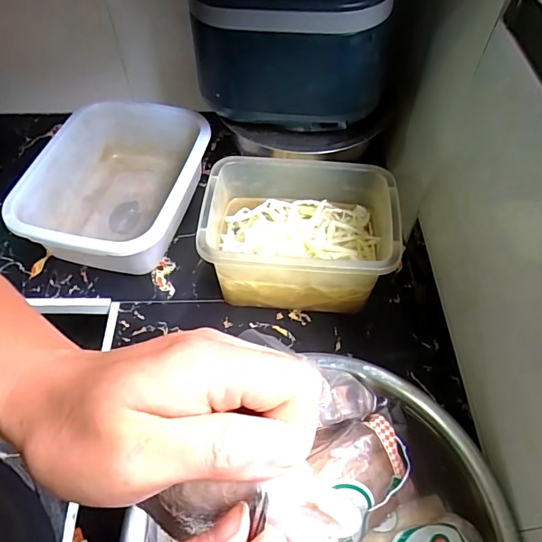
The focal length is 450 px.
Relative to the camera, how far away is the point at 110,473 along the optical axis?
0.491ft

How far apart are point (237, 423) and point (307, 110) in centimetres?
49.7

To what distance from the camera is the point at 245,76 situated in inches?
22.63

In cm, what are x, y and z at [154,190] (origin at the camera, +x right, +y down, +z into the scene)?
(-20.6, -14.2, 78.6)

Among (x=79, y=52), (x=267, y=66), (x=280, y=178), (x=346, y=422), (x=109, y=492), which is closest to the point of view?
(x=109, y=492)

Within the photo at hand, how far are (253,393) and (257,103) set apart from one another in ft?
1.69

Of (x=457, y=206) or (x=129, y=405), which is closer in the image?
(x=129, y=405)

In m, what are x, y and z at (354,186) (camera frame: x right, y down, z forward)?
(0.116, -0.118, 0.619)

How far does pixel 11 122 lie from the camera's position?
0.87 metres

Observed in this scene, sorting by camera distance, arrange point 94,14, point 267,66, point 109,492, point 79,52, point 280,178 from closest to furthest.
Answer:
point 109,492
point 267,66
point 280,178
point 94,14
point 79,52

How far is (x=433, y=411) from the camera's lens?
0.46 metres

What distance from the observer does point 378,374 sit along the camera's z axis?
1.589 ft

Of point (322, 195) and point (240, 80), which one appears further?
point (322, 195)

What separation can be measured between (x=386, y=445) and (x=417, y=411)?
0.179 ft

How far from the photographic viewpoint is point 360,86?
0.54 meters

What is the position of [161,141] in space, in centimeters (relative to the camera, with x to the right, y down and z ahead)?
(-19.0, -22.6, 77.6)

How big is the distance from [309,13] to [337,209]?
25.8cm

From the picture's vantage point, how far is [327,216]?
2.081ft

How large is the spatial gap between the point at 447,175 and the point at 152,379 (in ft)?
1.68

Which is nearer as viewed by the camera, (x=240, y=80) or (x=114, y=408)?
(x=114, y=408)

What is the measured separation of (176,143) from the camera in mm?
774

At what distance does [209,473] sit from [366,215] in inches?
20.75

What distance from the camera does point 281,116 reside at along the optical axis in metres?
0.60
